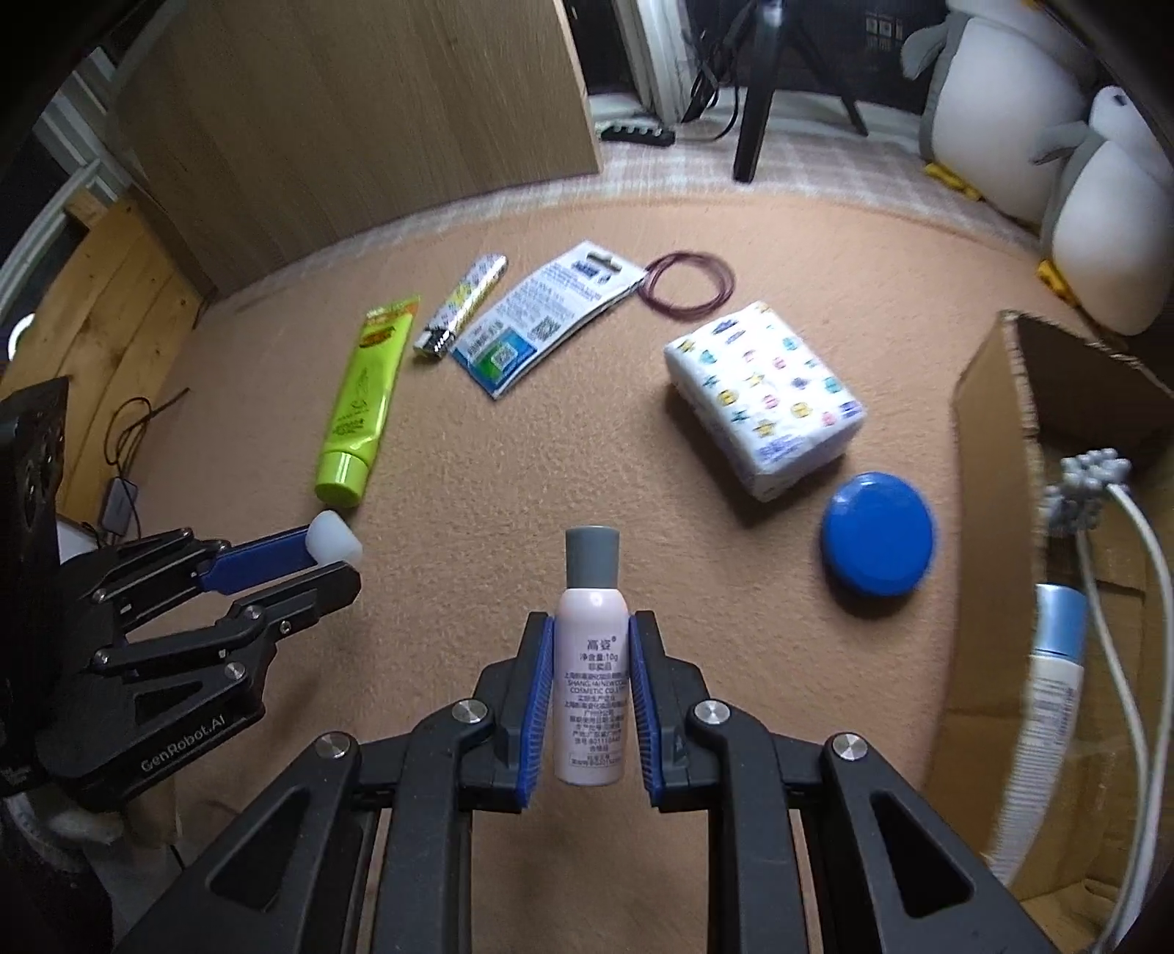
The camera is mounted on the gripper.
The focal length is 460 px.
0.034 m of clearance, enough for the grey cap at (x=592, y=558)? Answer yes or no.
yes
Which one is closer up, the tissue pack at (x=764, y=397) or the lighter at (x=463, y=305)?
the tissue pack
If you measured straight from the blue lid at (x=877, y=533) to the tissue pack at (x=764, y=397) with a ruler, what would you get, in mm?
My estimate is 68 mm.
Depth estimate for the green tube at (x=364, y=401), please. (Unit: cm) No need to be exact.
The depth is 24 cm.
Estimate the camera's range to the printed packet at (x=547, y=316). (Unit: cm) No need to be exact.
It's 23 cm away.
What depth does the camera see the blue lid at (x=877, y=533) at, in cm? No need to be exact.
15 cm.
